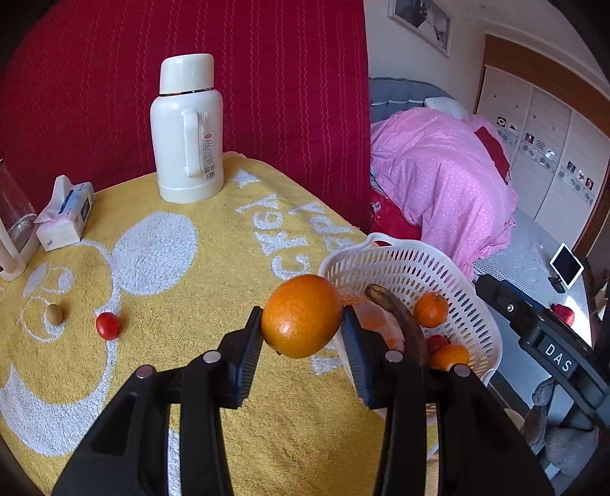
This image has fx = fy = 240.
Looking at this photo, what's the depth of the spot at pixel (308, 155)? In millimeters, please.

I'd estimate 900 mm.

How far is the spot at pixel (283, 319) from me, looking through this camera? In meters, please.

Its depth is about 0.102 m.

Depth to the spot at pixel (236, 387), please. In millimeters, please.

69 mm from the camera.

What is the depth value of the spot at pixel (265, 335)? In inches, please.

About 4.2 in.

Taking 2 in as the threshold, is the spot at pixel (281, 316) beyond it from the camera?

Yep

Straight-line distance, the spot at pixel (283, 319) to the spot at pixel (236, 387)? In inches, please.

roughly 1.6 in

